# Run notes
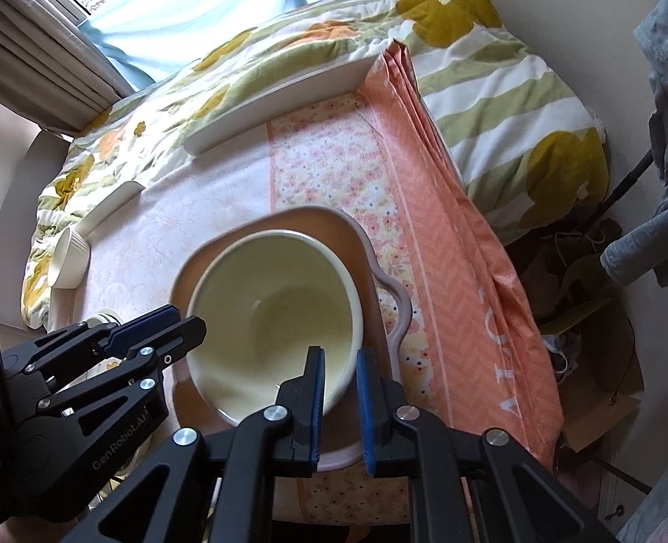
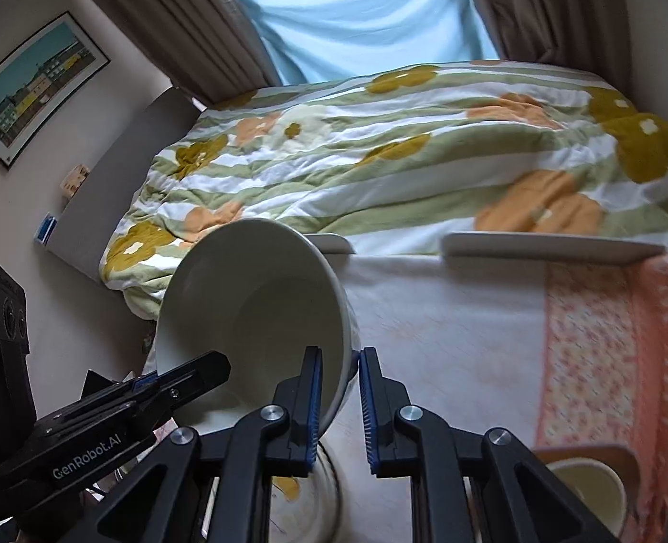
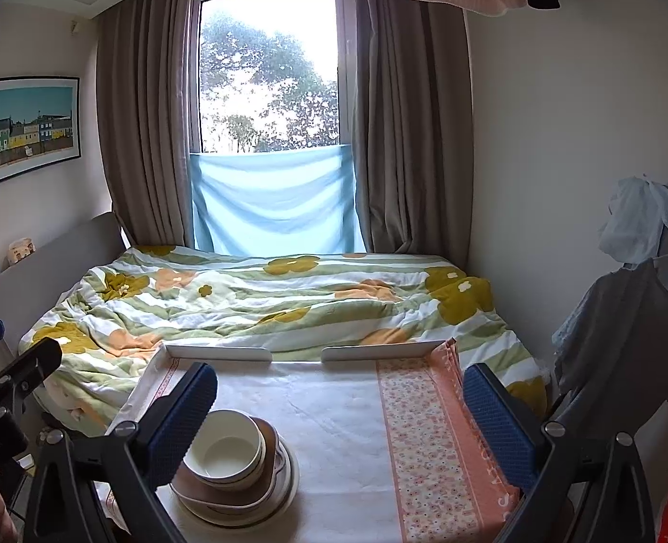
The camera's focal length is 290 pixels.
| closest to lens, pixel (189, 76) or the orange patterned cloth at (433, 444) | The orange patterned cloth at (433, 444) |
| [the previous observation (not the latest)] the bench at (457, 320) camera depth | 25.0 centimetres |
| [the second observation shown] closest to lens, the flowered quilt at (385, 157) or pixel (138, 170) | The flowered quilt at (385, 157) |
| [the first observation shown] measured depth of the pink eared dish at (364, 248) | 14.7 centimetres |
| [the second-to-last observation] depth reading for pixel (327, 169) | 73.6 centimetres |
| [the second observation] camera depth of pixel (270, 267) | 15.0 centimetres |
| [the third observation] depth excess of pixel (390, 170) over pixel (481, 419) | 133.4 centimetres |
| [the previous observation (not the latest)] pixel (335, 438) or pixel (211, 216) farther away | Pixel (211, 216) |
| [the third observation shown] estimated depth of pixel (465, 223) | 151.9 centimetres |
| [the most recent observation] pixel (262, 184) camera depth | 161.1 centimetres |
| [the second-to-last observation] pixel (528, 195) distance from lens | 46.8 centimetres |
